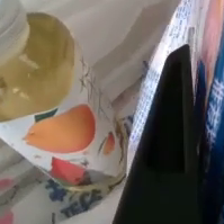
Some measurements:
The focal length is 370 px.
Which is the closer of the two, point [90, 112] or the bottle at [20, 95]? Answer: the bottle at [20, 95]
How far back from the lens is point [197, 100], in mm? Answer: approx. 94 millimetres
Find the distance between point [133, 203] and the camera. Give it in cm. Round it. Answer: approx. 7 centimetres
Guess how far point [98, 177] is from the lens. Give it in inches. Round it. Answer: approx. 11 inches
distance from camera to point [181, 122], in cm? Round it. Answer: approx. 9 centimetres
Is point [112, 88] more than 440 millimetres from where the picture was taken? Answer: no
